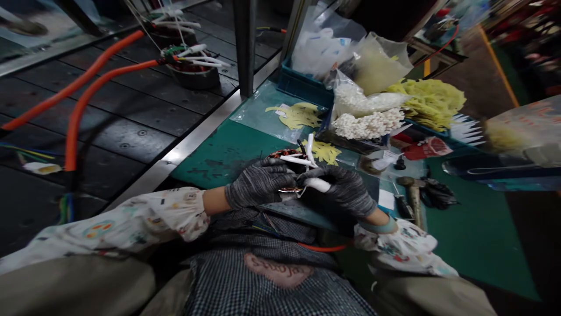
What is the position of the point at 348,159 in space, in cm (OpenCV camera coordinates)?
(21.0, 0.3, 41.3)

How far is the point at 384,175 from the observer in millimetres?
419

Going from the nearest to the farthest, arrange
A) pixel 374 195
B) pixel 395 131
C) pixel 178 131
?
1. pixel 178 131
2. pixel 374 195
3. pixel 395 131

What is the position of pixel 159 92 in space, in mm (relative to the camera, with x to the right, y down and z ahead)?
(-316, -233, 366)

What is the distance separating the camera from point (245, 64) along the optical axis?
307mm

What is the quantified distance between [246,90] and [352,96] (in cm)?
27.5

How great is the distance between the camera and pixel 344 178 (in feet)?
0.730

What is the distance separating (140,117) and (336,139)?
517 mm

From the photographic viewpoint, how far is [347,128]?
297 mm

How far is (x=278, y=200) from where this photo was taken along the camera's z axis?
25.5 cm

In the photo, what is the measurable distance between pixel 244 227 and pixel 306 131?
16.75 inches

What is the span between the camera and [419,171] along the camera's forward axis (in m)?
0.465

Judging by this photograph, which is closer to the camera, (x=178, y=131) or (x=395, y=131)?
(x=178, y=131)

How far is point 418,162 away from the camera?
1.600 feet

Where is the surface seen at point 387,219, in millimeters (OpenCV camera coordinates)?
(182, 134, 229)

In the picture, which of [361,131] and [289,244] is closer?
[361,131]

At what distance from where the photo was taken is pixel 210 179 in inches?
12.19

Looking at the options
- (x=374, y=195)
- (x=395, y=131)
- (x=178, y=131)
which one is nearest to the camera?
(x=178, y=131)

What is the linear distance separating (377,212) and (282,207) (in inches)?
7.13

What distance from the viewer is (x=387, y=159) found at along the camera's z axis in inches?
15.16

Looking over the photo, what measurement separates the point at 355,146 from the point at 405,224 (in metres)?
0.258

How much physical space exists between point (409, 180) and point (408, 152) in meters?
0.152

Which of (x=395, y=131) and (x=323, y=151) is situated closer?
(x=323, y=151)
